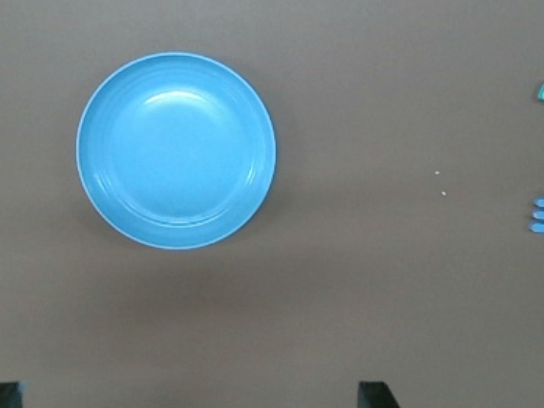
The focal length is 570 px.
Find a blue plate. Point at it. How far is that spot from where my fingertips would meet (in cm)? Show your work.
Where the fingertips would meet: at (191, 394), depth ~ 16.4 cm
Blue plate: at (175, 140), depth ~ 58.0 cm
Forward = object depth - fingertip depth = 58.0 - 16.4 = 41.6 cm
Right of the fingertips ~ -4.3 cm
Down from the fingertips ~ -10.3 cm
Distance = sqrt(forward**2 + right**2 + down**2) = sqrt(41.6**2 + (-4.3)**2 + (-10.3)**2) = 43.1 cm
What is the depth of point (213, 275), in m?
0.614
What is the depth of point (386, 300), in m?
0.624
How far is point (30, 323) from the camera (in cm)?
62.1
